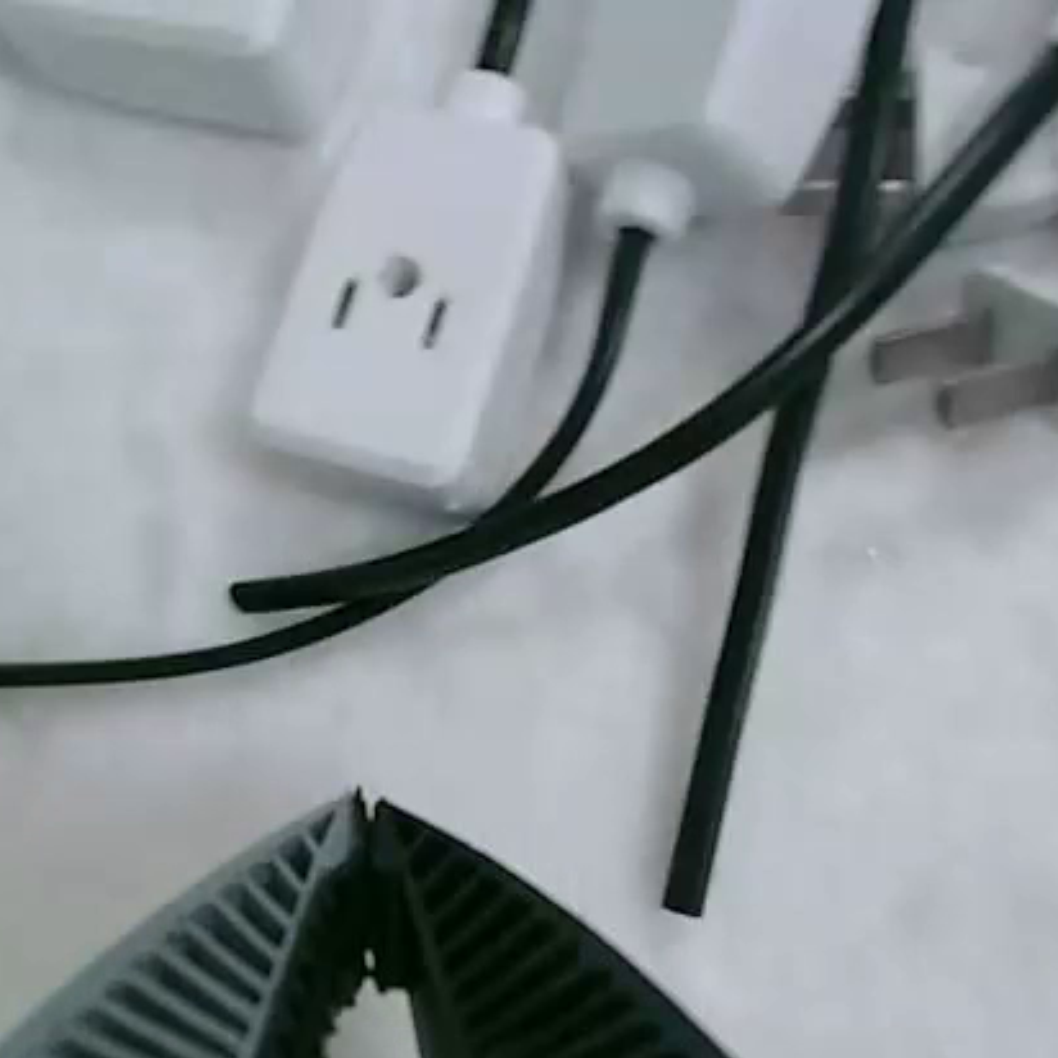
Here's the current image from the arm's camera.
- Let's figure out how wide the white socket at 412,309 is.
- I'd say 1in.
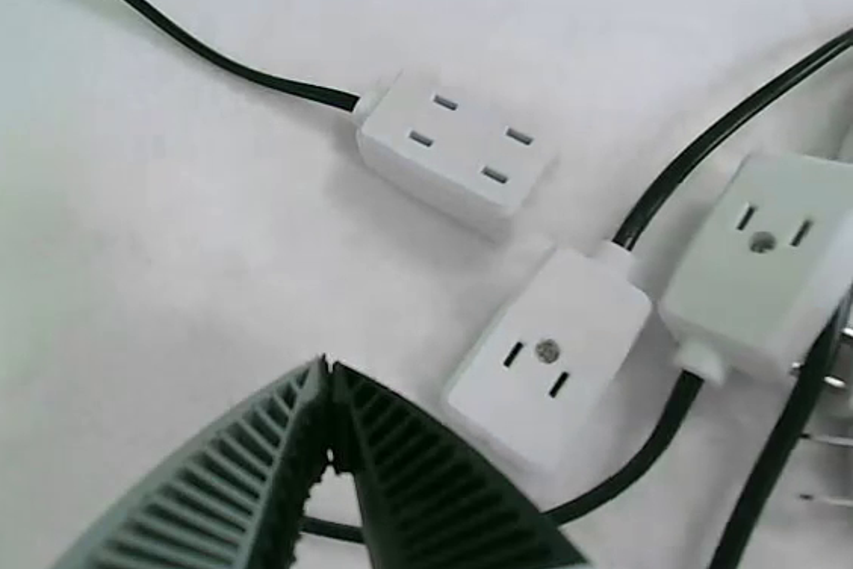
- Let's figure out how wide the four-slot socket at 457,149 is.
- I'd say 1in.
